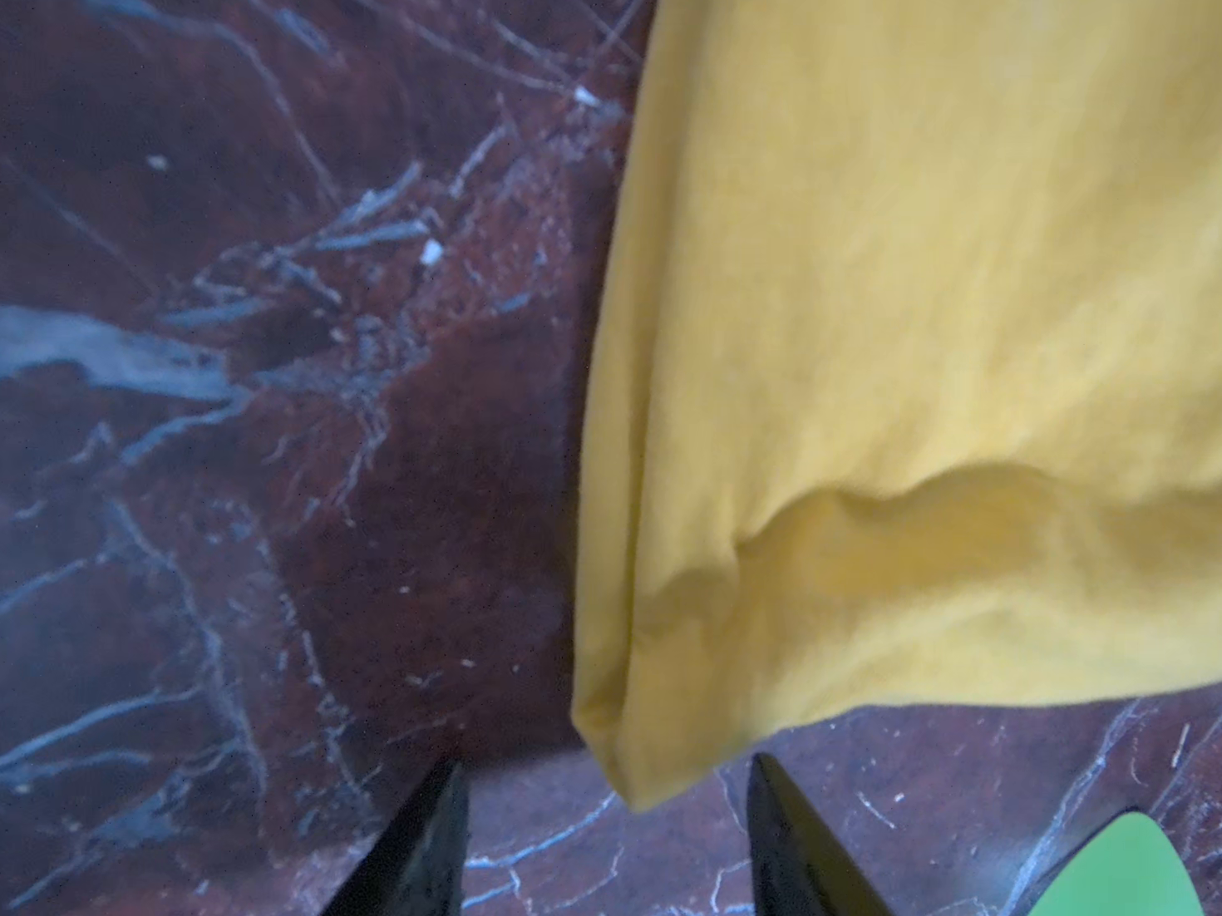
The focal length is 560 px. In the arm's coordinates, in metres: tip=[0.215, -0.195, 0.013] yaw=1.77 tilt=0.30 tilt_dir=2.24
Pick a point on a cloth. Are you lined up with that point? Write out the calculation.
Cloth: at (997, 413)
Spot straight below the gripper: (585, 751)
Gap right in the picture: about 0.066 m
Gap up in the picture: about 0.057 m
Picture right, in the arm's axes = (cos(yaw), sin(yaw)) = (cos(1.77), sin(1.77)) = (-0.198, 0.980)
Picture up, in the arm's axes = (-sin(yaw), cos(yaw)) = (-0.980, -0.198)
Move = gap right * picture right + gap up * picture up = 0.066 * (-0.198, 0.980) + 0.057 * (-0.980, -0.198) = (-0.069, 0.053) m
Target = tip + move = (0.215, -0.195) + (-0.069, 0.053) = (0.146, -0.142) m
Distance to move = sqrt((-0.069)^2 + 0.053^2) = 0.087 m
Lined up (within 0.02 m)? 0.087 >= 0.02, so no
